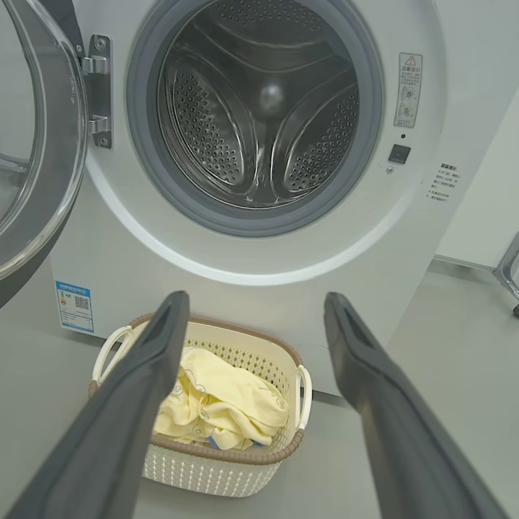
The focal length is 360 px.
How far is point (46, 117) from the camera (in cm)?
34.9
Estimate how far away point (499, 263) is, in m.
1.196
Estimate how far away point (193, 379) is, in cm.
51.7
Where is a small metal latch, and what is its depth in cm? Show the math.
Location: (96, 62)
Edges: (95, 34), (97, 145)
Size in pixels = √((97 − 95)² + (145 − 34)²) = 111 px
Actual size ≈ 13.7 cm
Distance from the camera = focal length × actual size ÷ size in pixels = 360 × 13.7 ÷ 111 = 44.4 cm
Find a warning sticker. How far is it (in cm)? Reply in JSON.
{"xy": [410, 60], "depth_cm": 39.6}
